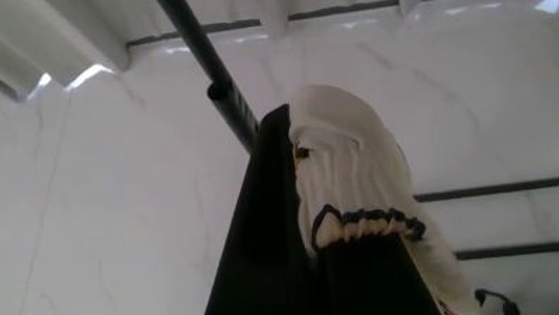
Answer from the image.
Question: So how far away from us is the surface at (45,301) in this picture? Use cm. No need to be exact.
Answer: Approximately 122 cm

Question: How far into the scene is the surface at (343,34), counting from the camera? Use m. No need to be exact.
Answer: Approximately 1.33 m

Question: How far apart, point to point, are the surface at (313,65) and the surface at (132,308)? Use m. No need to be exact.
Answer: Approximately 0.82 m

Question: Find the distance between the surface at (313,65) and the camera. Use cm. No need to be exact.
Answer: Approximately 132 cm

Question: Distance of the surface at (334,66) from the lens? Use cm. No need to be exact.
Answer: Approximately 130 cm

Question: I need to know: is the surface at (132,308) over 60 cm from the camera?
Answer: Yes

